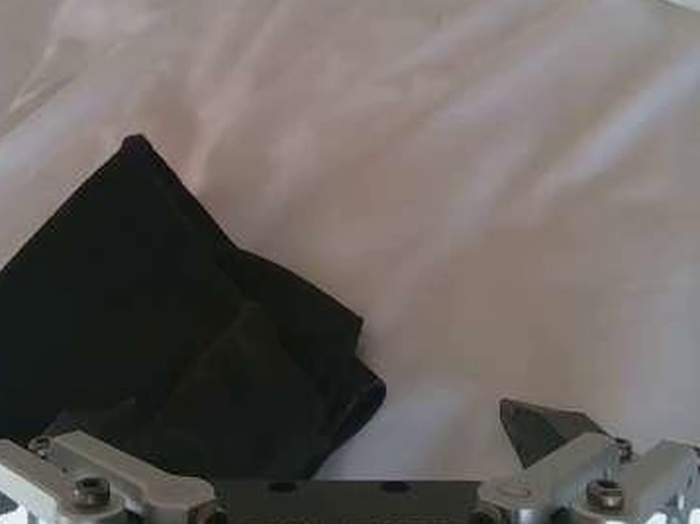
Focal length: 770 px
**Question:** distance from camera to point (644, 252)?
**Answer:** 24.6cm

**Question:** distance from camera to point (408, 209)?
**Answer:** 29.4cm

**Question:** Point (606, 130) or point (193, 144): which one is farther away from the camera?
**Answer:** Point (193, 144)

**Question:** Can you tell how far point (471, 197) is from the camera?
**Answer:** 28.7cm

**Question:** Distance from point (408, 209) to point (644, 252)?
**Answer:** 8.6cm

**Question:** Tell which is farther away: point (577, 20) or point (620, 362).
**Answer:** Point (577, 20)

